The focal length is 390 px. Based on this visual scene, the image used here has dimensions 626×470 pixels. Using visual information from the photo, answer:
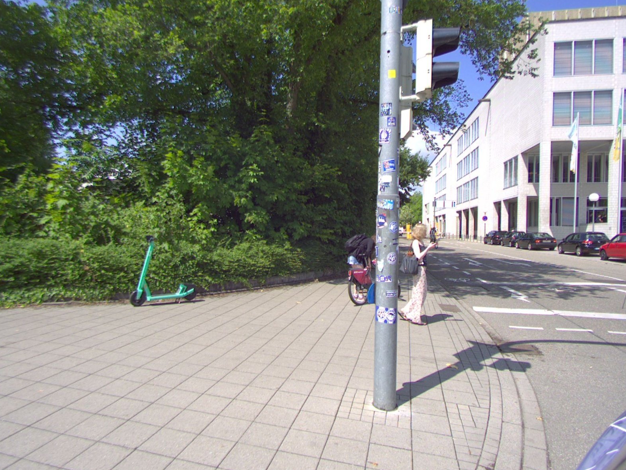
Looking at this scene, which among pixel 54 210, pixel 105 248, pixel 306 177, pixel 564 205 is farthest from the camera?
pixel 564 205

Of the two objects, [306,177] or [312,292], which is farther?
[306,177]

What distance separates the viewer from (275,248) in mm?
9341

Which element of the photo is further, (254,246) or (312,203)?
(312,203)

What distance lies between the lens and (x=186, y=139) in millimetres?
9792

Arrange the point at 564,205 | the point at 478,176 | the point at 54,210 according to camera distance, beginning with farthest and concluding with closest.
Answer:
the point at 478,176 → the point at 564,205 → the point at 54,210

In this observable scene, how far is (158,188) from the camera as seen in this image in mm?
9661

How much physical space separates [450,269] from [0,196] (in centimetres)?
1399

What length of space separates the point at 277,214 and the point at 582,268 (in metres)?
12.8

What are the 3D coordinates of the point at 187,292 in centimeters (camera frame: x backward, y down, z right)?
(-713, 100, -229)

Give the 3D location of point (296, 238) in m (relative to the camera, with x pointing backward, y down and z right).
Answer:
(-10.47, 0.10, -0.43)

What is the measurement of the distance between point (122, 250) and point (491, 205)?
5040cm

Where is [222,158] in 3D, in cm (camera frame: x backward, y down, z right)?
(-980, -185, -227)

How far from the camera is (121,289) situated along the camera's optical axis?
704 centimetres

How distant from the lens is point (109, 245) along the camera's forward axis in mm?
7276

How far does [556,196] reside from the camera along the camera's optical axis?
39769 millimetres

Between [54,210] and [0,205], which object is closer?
[0,205]

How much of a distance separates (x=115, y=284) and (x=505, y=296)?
8.39 m

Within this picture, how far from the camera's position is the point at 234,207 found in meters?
10.4

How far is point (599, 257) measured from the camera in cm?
2237

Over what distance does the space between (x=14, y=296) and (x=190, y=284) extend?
2.73 metres

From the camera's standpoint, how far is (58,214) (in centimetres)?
770

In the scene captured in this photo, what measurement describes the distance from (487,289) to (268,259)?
18.9 ft
